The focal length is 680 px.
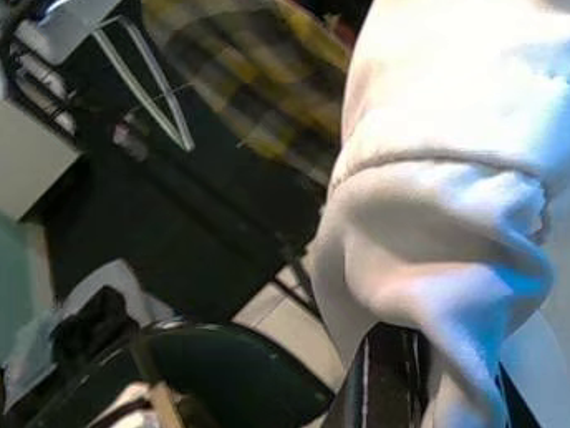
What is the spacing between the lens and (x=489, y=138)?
0.075 m

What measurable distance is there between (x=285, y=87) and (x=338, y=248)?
93.7 centimetres

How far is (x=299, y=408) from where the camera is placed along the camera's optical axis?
25.80 inches

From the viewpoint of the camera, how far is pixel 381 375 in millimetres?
75

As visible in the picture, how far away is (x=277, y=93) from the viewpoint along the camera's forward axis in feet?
3.401

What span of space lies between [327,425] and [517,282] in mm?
27

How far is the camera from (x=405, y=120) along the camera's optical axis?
84 mm

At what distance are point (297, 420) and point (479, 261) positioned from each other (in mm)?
619

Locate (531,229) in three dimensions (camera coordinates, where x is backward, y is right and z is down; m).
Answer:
(-0.073, 0.028, 0.002)

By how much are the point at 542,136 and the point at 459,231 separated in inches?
0.59

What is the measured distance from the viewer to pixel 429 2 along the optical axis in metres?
0.100

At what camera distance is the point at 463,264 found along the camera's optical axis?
7.3 cm

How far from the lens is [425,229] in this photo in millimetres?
76

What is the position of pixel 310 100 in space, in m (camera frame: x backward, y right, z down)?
(-1.014, 0.040, -0.170)

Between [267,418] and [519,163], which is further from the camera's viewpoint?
[267,418]

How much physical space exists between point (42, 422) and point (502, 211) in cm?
67.1

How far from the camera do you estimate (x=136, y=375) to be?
643 mm

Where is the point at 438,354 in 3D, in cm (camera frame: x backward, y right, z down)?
(-7.0, 1.6, 1.5)

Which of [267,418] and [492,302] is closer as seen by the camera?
[492,302]

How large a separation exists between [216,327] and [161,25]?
0.531 metres
